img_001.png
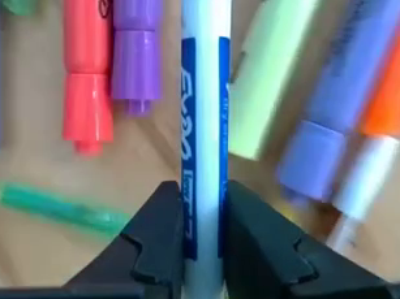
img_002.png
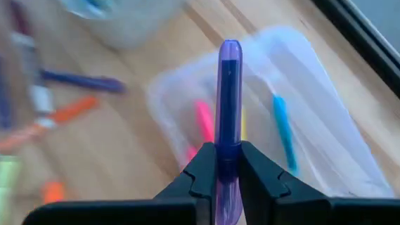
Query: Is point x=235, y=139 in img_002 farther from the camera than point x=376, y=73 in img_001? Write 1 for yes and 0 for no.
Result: 0
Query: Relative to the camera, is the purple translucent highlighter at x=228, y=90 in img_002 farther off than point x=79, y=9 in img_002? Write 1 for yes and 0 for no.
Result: 0
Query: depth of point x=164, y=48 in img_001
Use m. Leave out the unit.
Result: 0.153
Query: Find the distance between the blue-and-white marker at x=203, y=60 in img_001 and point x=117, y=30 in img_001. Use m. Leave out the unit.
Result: 0.063
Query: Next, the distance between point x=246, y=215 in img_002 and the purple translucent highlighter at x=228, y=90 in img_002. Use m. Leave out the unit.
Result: 0.047
